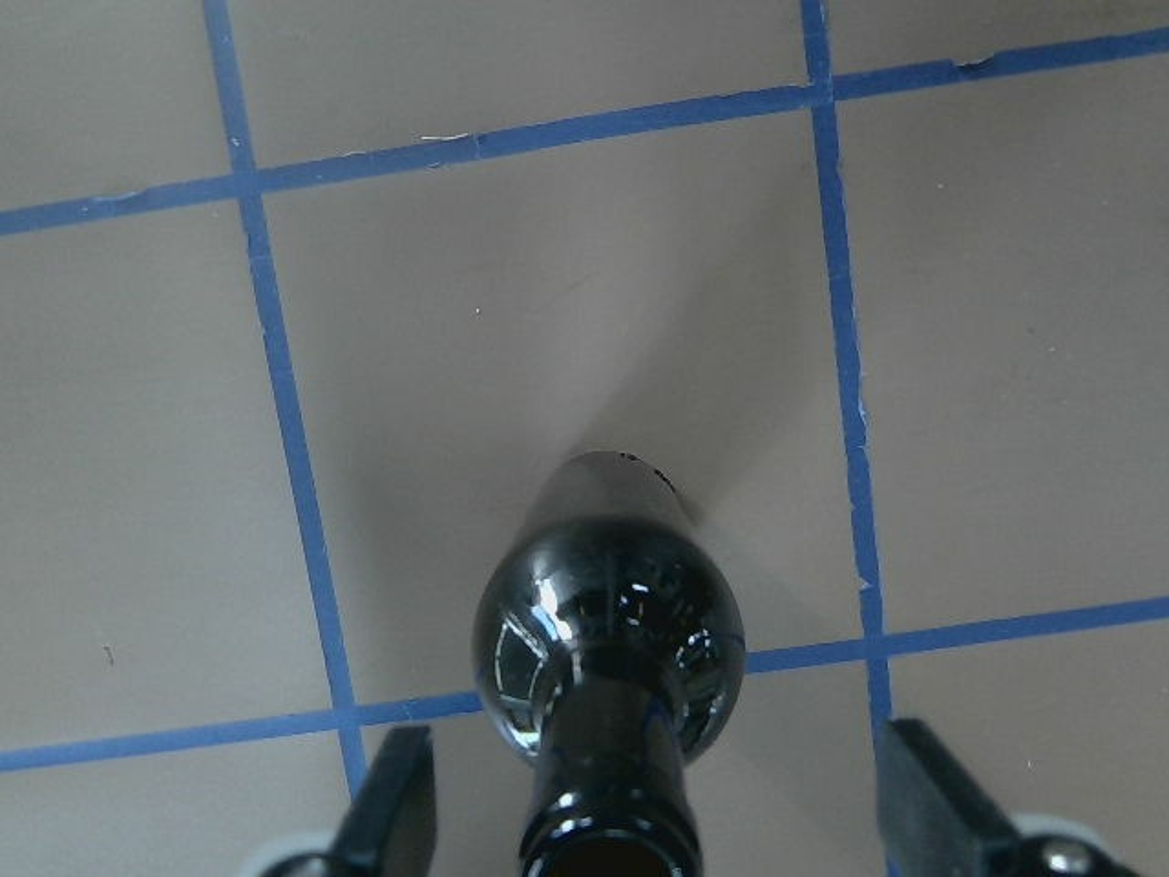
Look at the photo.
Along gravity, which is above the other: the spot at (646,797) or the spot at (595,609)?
the spot at (646,797)

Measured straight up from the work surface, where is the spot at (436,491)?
~0 mm

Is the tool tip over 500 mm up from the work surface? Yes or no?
no

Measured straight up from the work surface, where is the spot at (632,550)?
~155 mm

